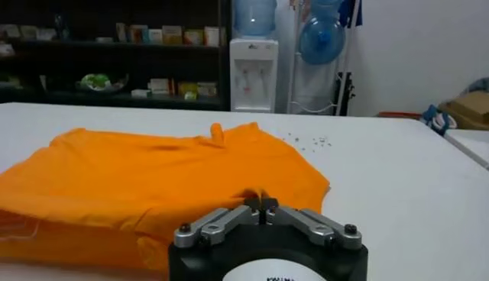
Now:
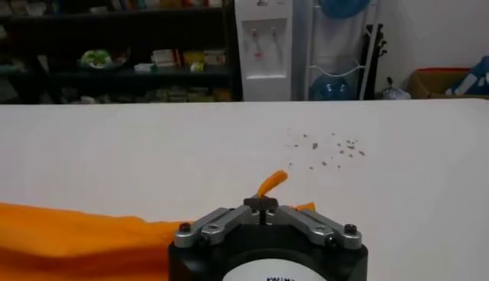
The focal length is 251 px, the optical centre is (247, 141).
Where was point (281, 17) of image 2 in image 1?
[268, 59]
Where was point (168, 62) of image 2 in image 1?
[163, 90]
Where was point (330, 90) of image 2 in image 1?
hidden
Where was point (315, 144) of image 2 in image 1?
[297, 139]
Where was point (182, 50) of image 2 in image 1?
[177, 80]
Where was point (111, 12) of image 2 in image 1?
[116, 43]
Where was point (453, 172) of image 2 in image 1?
[388, 157]
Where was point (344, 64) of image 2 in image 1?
[320, 103]
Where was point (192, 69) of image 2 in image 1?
[186, 98]
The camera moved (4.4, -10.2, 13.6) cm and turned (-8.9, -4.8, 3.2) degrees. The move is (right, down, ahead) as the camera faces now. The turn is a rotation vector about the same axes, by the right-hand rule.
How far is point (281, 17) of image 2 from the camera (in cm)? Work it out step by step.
In image 1: (268, 59)
Lens distortion: small
Corrected for the turn = (268, 59) rotated by (8.9, 4.8, -3.2) degrees = (285, 10)
Parallax in y = 10 − 17 = -7 px, too small to triangulate
Depth by eye ≈ 128.7 cm
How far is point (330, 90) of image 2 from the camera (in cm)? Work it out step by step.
In image 1: hidden, so can't triangulate
Depth by eye ≈ 156.8 cm
